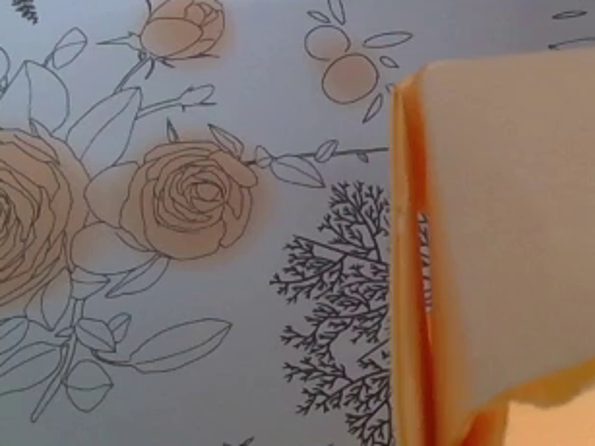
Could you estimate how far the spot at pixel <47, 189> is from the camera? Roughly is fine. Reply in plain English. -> Measured from the camera, the spot at pixel <47, 189> is 7 in away.
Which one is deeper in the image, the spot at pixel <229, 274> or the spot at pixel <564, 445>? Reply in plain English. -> Of the spot at pixel <564, 445> and the spot at pixel <229, 274>, the more distant from the viewpoint is the spot at pixel <229, 274>.
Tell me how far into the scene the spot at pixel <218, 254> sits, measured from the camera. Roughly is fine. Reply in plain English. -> From where the picture was taken, the spot at pixel <218, 254> is about 6 in away.
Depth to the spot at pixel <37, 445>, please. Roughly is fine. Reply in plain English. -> The range from the camera to the spot at pixel <37, 445> is 6 in.
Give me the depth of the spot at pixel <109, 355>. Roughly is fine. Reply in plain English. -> The camera sees the spot at pixel <109, 355> at a depth of 6 in.
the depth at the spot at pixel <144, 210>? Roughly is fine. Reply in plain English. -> The spot at pixel <144, 210> is at a depth of 6 in.
